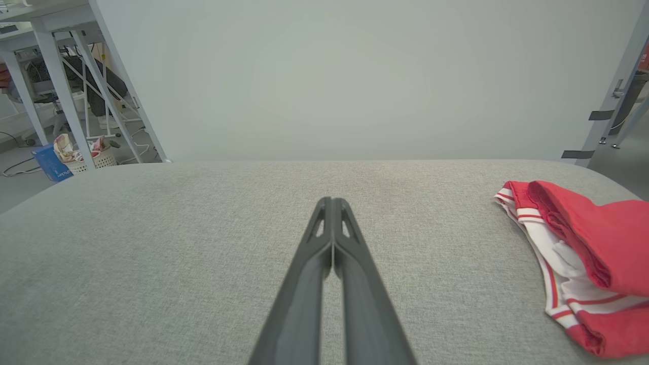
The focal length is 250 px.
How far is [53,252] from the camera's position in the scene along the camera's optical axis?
1.023 feet

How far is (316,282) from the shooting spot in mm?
70

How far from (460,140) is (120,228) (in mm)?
674

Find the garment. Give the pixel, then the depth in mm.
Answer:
(583,258), 189 mm

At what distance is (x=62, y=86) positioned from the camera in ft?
3.152

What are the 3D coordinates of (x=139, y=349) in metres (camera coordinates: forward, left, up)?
(0.200, 0.153, -0.140)

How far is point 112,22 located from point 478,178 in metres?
0.936

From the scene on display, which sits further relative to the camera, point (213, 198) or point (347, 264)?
point (213, 198)

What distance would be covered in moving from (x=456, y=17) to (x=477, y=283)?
489 mm

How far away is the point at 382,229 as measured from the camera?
28.4 centimetres

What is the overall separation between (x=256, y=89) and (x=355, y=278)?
65.7 centimetres

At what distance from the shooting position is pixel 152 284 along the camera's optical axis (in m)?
0.252

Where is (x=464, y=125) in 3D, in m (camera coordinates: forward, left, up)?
(0.572, -0.326, 0.126)

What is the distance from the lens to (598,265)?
0.179m

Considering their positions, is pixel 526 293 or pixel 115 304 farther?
pixel 115 304

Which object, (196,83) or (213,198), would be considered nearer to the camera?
(213,198)

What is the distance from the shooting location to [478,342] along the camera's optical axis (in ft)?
0.587

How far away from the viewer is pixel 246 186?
39.9 centimetres
